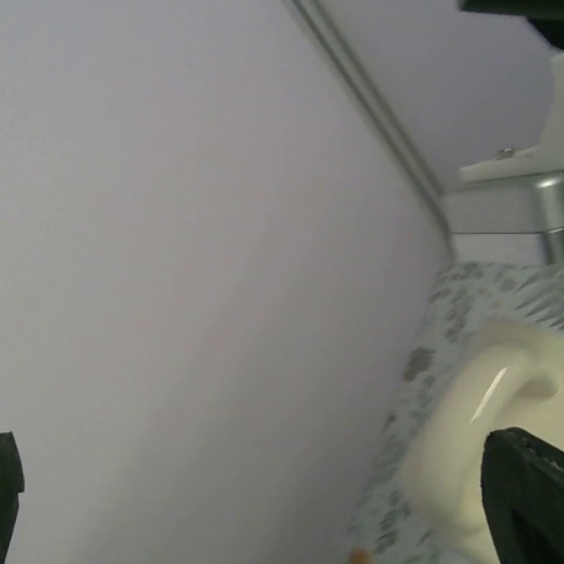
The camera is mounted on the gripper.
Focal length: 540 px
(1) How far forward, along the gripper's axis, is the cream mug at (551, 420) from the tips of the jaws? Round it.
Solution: 2 inches.
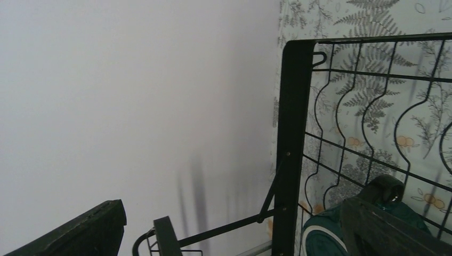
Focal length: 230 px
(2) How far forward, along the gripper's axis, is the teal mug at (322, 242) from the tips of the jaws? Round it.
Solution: 3 inches.
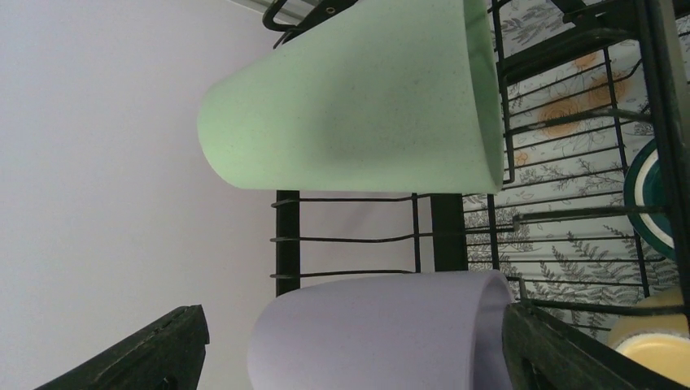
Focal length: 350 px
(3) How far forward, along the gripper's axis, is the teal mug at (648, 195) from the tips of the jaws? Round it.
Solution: 4 inches.
